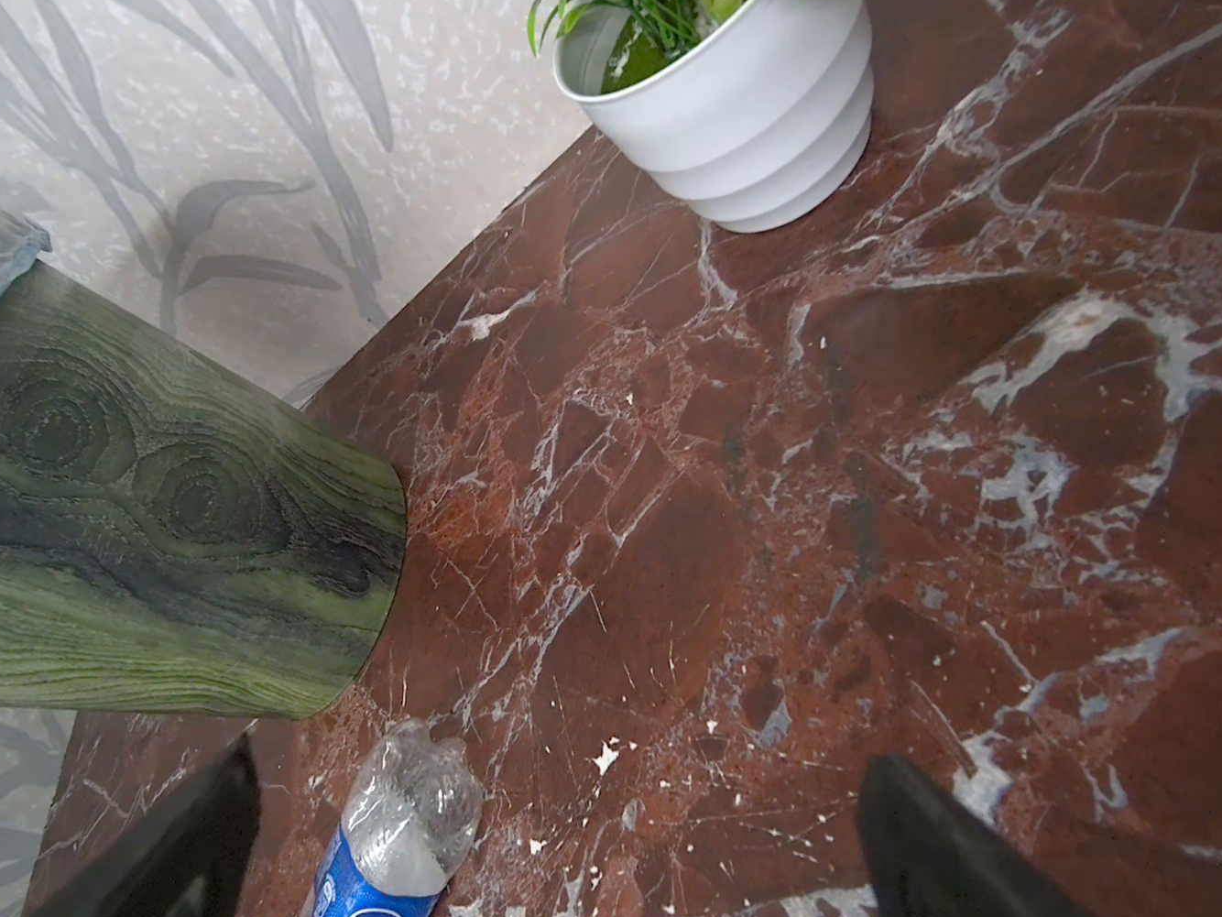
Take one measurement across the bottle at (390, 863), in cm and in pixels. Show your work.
Actual size: about 5.5 cm
Endpoints: (333, 839), (445, 886)
Size in the image = sqrt((445 - 333)^2 + (886 - 839)^2) = 121 px
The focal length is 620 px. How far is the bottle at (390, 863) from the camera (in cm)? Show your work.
Depth = focal length * actual size / size in the image = 620 * 5.5 / 121 = 28.2 cm
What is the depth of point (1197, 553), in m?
0.176
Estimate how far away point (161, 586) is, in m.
0.308
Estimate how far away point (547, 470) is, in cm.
36.0
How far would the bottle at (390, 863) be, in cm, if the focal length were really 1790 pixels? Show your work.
Depth = focal length * actual size / size in the image = 1790 * 5.5 / 121 = 81.4 cm
